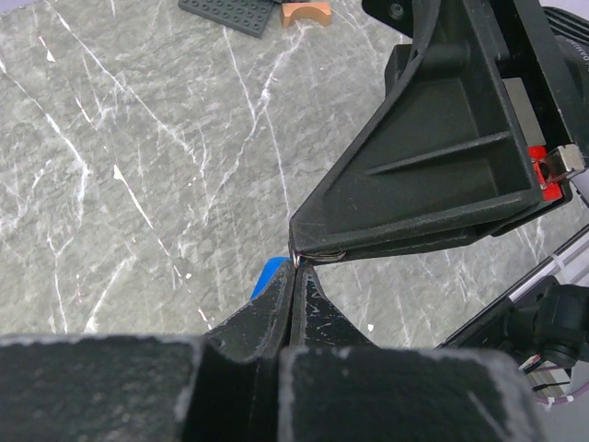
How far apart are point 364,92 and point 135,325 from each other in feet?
1.520

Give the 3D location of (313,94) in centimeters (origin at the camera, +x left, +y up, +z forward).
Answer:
(-2.9, 19.2, 60.4)

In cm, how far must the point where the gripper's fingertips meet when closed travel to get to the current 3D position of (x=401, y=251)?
4.6

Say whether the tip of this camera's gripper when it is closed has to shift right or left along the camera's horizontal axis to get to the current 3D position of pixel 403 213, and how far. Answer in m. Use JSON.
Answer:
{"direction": "right", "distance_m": 0.035}

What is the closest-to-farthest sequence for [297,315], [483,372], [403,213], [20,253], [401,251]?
1. [483,372]
2. [297,315]
3. [403,213]
4. [401,251]
5. [20,253]

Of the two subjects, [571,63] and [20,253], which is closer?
[571,63]

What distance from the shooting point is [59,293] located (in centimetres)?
48.0

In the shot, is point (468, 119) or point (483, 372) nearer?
point (483, 372)

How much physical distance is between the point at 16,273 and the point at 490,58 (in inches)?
21.18

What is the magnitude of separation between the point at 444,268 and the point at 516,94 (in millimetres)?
460

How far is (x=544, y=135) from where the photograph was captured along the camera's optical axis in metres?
0.133

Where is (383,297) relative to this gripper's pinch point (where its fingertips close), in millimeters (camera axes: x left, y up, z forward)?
(-119, -86, 385)

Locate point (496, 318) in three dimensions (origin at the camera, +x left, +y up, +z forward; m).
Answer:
(-0.284, -0.136, 0.539)

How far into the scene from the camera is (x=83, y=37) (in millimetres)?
573

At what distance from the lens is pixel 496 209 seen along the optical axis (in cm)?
12.5

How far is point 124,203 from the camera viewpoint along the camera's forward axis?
51.9cm

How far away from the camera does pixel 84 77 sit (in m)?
0.557

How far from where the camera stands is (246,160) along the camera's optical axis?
55.9 centimetres

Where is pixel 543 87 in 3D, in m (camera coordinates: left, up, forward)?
(-0.086, 0.046, 0.131)

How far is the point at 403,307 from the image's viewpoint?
1.756ft

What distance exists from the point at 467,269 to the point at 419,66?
490mm

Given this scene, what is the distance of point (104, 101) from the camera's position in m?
0.552

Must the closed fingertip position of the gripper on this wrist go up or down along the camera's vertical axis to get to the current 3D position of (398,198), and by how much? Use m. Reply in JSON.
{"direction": "up", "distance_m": 0.026}

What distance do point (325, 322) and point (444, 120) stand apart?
3.65 inches

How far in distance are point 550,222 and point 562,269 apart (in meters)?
0.076

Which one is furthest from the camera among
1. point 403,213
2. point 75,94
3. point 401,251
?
point 75,94
